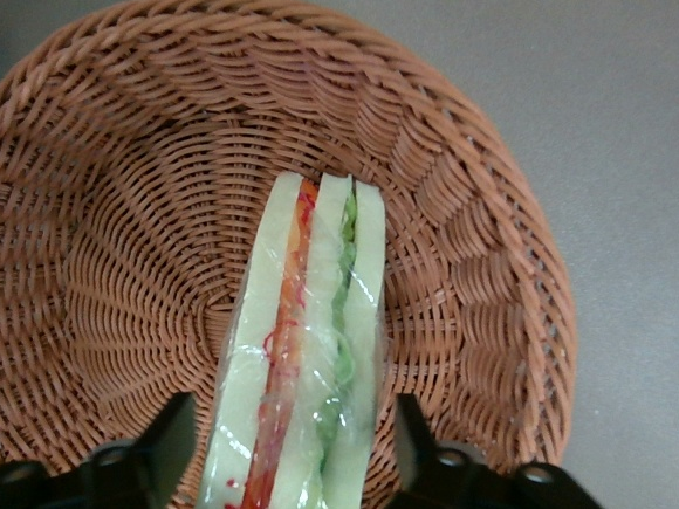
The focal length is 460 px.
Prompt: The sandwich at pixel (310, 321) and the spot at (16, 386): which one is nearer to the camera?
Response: sandwich at pixel (310, 321)

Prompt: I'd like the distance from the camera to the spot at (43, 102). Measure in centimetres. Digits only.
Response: 19.1

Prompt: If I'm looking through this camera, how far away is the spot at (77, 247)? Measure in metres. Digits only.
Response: 0.241

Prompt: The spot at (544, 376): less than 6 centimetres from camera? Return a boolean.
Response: False

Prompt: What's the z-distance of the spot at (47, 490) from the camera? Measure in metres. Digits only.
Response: 0.099

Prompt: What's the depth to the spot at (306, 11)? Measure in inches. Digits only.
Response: 6.3

